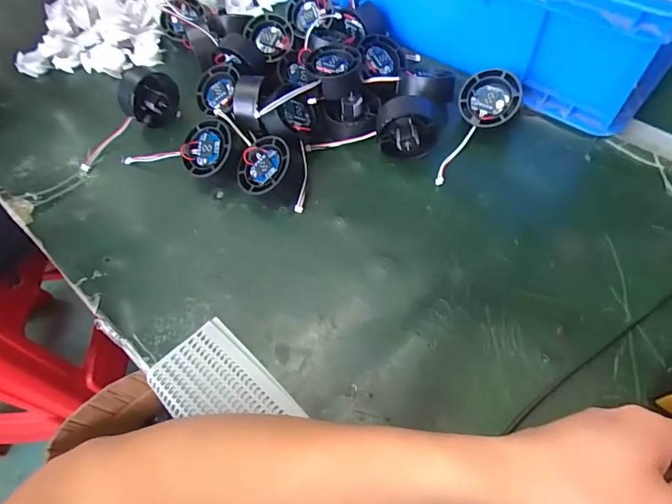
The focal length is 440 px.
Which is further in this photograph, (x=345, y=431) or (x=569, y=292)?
(x=569, y=292)

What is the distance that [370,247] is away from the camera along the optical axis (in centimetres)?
35.5

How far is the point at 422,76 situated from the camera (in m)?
0.412

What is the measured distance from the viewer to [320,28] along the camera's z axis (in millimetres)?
472

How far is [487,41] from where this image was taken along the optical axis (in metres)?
0.416

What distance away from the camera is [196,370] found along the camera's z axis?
0.308 metres

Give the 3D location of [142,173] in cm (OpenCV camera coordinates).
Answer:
(-18.9, -7.7, 42.8)

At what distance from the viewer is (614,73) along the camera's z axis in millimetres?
351

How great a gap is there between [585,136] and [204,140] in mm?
341

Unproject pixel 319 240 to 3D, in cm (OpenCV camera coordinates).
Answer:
(-1.3, -0.9, 36.4)

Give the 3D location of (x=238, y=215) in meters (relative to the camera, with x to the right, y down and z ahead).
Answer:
(-0.086, -0.032, 0.387)

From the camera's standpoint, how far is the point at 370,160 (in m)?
0.410

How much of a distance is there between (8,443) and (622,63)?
4.166 feet

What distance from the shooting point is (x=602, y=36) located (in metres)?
0.337

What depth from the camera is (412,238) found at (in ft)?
1.171

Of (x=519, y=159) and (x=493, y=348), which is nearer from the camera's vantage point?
(x=493, y=348)

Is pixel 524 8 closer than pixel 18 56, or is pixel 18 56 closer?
pixel 524 8

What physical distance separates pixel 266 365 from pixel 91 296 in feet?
0.508

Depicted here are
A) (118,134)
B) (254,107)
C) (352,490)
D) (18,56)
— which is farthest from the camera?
(18,56)

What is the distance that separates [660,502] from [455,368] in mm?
129

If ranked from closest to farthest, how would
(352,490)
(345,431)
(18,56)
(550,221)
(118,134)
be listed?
1. (352,490)
2. (345,431)
3. (550,221)
4. (118,134)
5. (18,56)

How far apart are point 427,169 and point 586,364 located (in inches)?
7.88

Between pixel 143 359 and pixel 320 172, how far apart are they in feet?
0.710
